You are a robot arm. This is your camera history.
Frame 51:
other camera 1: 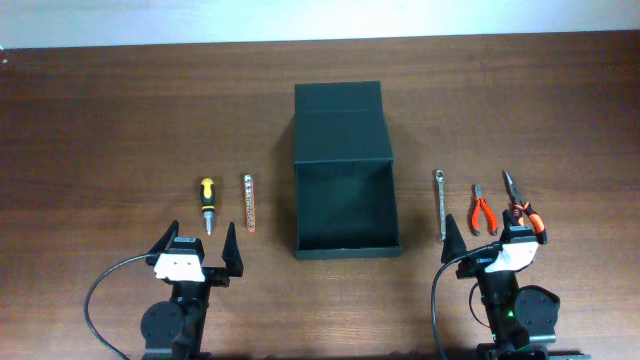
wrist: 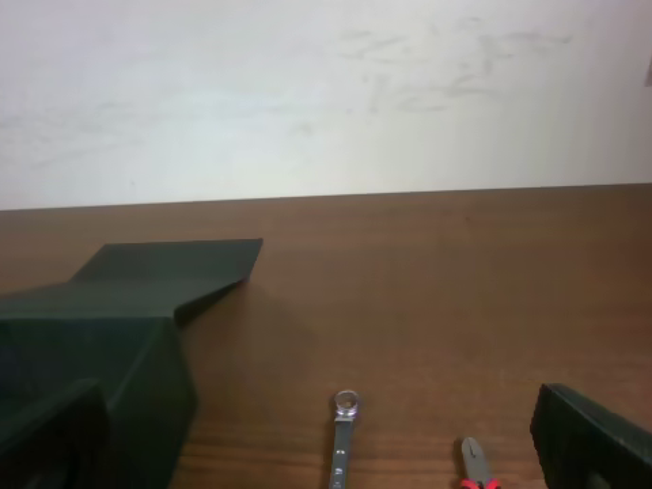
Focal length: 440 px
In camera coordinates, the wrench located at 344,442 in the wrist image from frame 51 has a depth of 0.279m.
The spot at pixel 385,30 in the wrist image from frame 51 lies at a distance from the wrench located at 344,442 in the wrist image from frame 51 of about 0.456m.
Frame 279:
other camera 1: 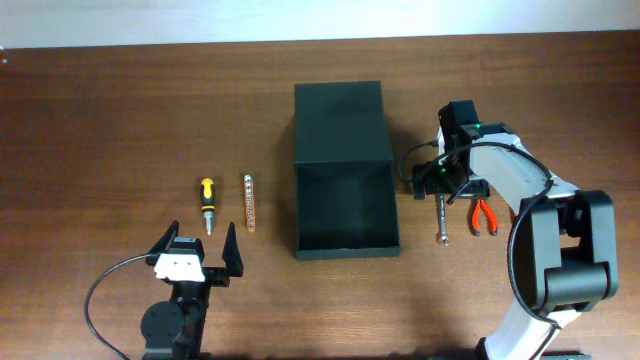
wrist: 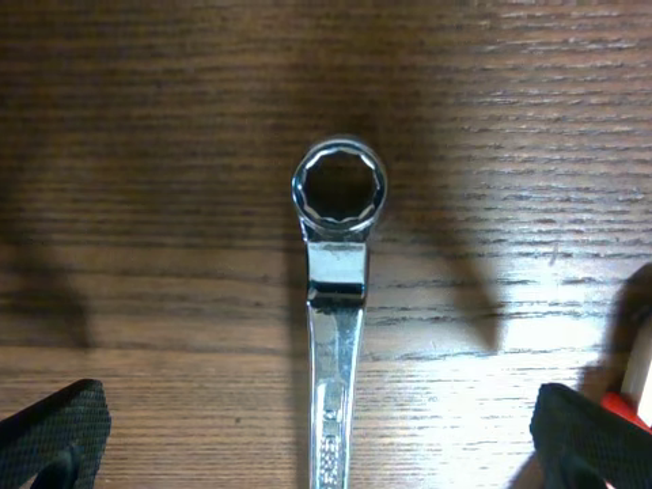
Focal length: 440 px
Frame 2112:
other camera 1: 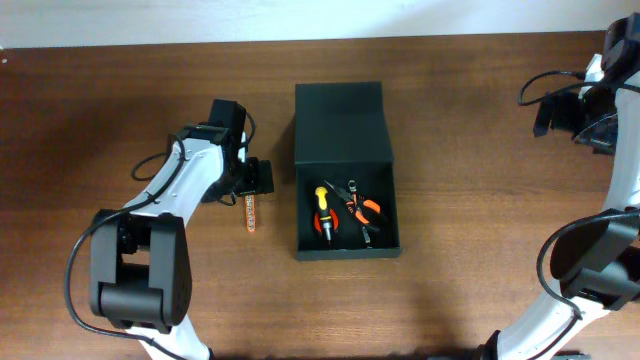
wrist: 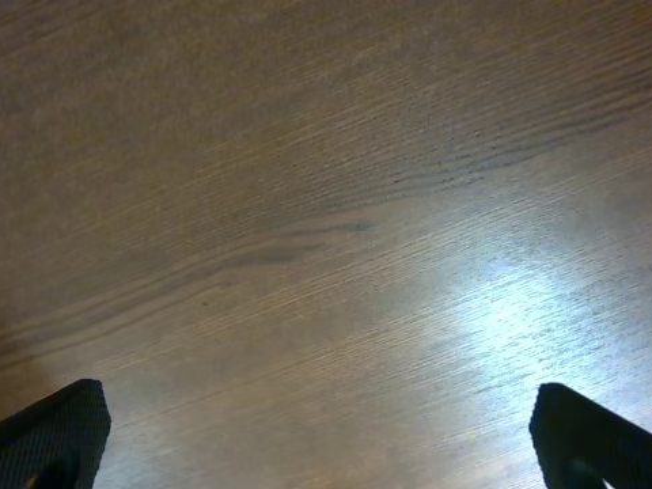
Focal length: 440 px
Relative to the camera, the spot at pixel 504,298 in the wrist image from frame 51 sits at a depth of 0.399m.
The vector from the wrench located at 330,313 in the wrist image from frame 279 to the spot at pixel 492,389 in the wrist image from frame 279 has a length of 0.051m.
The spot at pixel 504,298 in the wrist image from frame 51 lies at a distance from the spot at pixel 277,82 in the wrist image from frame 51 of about 0.376m.
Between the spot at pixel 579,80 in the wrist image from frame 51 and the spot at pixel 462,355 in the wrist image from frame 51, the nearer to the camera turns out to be the spot at pixel 462,355 in the wrist image from frame 51.
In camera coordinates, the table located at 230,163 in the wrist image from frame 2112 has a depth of 0.263m.
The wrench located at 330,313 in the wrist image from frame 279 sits 0.095m from the camera.
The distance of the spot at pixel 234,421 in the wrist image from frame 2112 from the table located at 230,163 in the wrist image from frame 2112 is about 0.187m.
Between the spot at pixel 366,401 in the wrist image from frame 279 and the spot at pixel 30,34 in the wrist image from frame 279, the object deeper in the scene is the spot at pixel 366,401 in the wrist image from frame 279.
